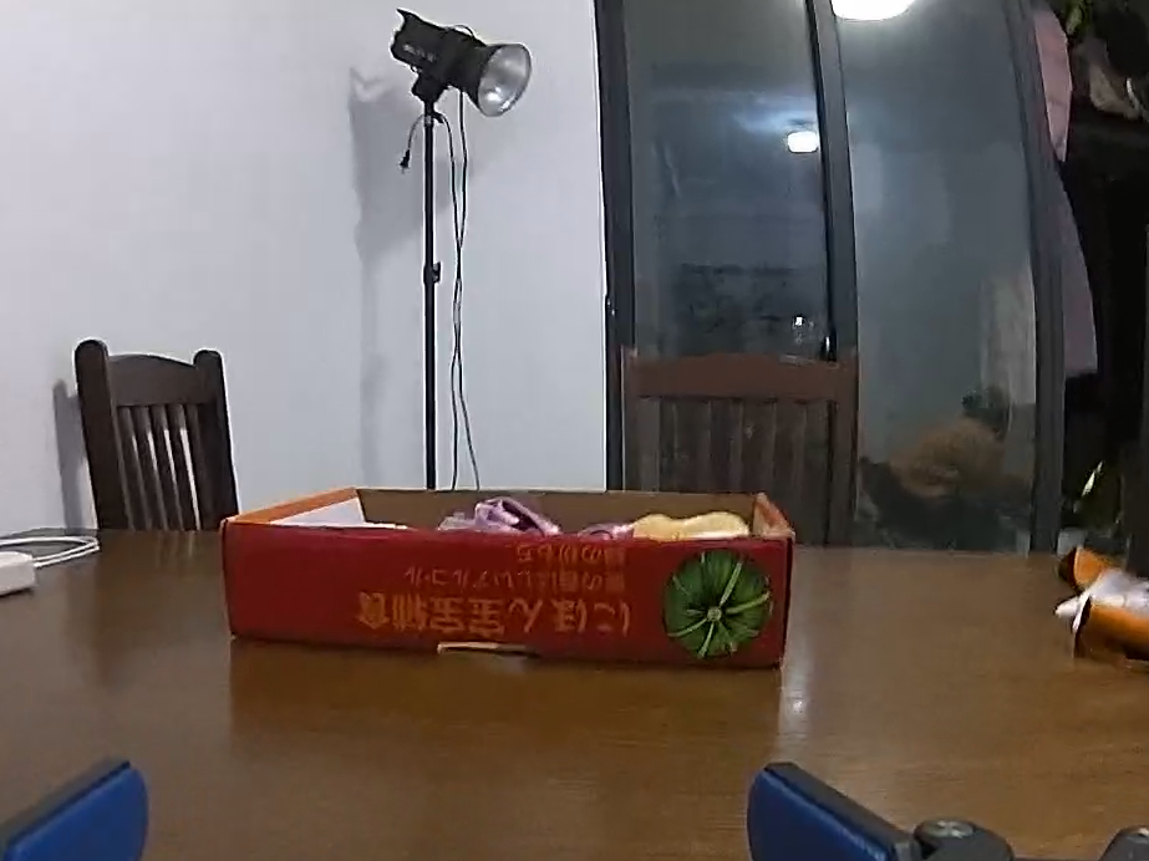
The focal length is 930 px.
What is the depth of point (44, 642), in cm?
54.0
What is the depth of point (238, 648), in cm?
53.1
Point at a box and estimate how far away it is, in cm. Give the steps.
Location: (340, 566)
Endpoints: (224, 566), (788, 582)
Span in the image = √((788 - 224)² + (582 - 566)²) = 564 px
Physical span ≈ 31.6 cm
Distance = focal length × physical span / span in the image = 930 × 31.6 / 564 = 52.1 cm
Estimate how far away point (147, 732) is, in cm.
39.3
